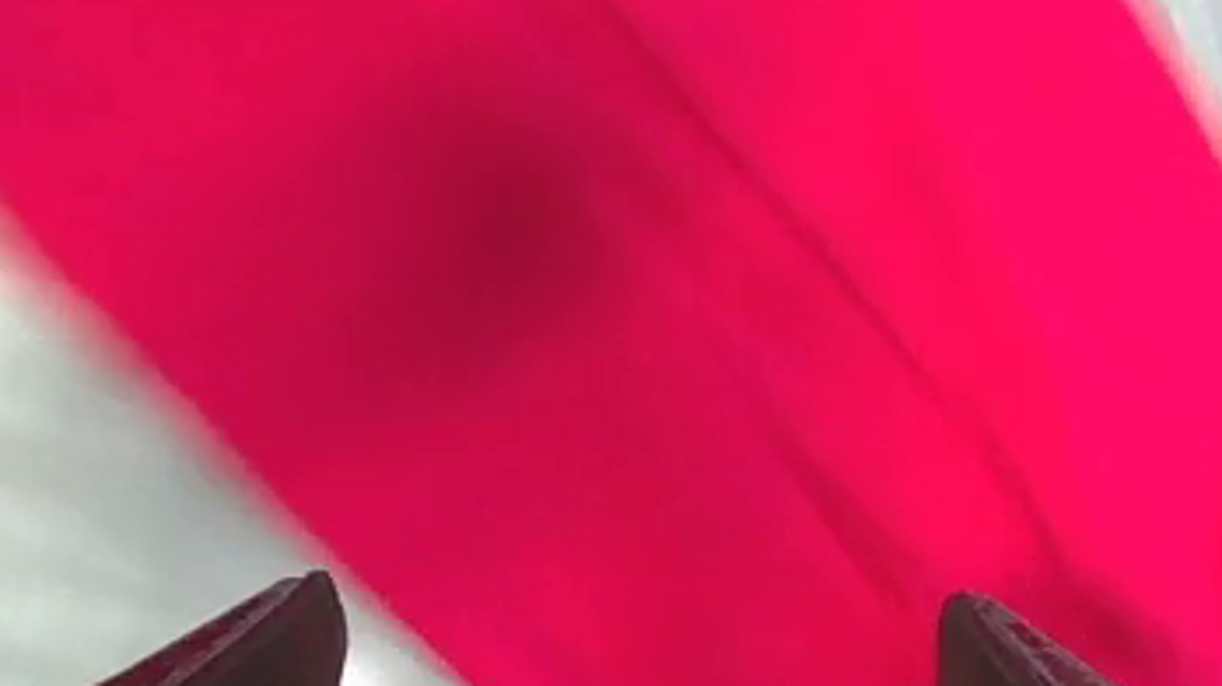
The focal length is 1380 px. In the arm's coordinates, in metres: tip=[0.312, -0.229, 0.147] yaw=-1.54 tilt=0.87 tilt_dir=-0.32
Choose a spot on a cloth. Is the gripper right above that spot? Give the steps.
Cloth: at (558, 50)
Going straight down, the gripper lands at: (411, 498)
Offset right in the picture ≈ 0.027 m
Offset up in the picture ≈ 0.088 m
Picture right, in the arm's axes = (cos(yaw), sin(yaw)) = (cos(-1.54), sin(-1.54)) = (0.031, -1.000)
Picture up, in the arm's axes = (-sin(yaw), cos(yaw)) = (1.000, 0.031)
Move = offset right × picture right + offset up × picture up = 0.027 × (0.031, -1.000) + 0.088 × (1.000, 0.031) = (0.089, -0.024) m
Target = tip + move = (0.312, -0.229) + (0.089, -0.024) = (0.401, -0.253) m
Distance to move = √(0.089² + (-0.024)²) = 0.092 m
Lined up (within 0.02 m)? 0.092 ≥ 0.02, so no
